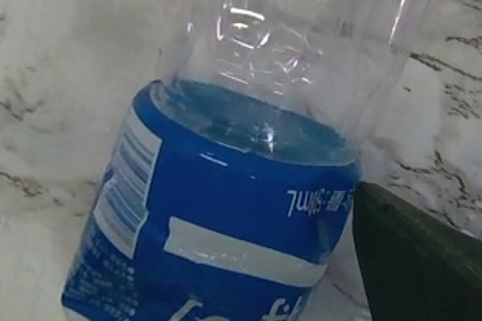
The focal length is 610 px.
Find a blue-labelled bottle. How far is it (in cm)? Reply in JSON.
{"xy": [216, 220], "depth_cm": 13.5}
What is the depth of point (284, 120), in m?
0.152
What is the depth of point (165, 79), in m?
0.197
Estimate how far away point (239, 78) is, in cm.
19.1
